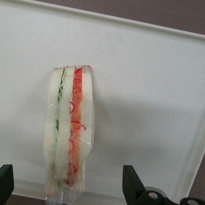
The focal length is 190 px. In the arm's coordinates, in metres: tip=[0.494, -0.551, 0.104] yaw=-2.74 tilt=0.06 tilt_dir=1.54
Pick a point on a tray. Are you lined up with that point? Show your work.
Tray: at (144, 76)
Spot straight below the gripper: (72, 153)
Gap right in the image ≈ 0.092 m
Gap up in the image ≈ 0.073 m
Image right, in the arm's axes = (cos(yaw), sin(yaw)) = (cos(-2.74), sin(-2.74)) = (-0.920, -0.391)
Image up, in the arm's axes = (-sin(yaw), cos(yaw)) = (0.391, -0.920)
Move = gap right × image right + gap up × image up = 0.092 × (-0.920, -0.391) + 0.073 × (0.391, -0.920) = (-0.056, -0.103) m
Goal = tip + move = (0.494, -0.551) + (-0.056, -0.103) = (0.438, -0.654) m
Distance to move = √((-0.056)² + (-0.103)²) = 0.117 m
Lined up (within 0.02 m)? 0.117 ≥ 0.02, so no
